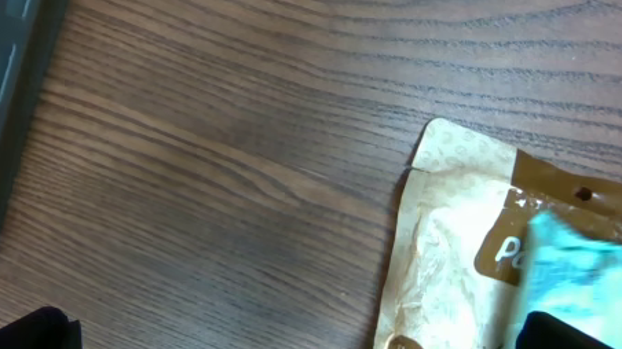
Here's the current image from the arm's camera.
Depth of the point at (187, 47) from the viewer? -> 226 mm or so.
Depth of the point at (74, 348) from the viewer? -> 93 mm or so.
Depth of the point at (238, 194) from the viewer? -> 234 mm or so.
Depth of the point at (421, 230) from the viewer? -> 213 mm or so.
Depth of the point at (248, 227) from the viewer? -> 235 mm or so.
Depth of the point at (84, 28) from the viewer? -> 227 mm or so.
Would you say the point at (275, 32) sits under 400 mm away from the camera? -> Yes
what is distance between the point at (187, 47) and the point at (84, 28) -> I get 57 mm.
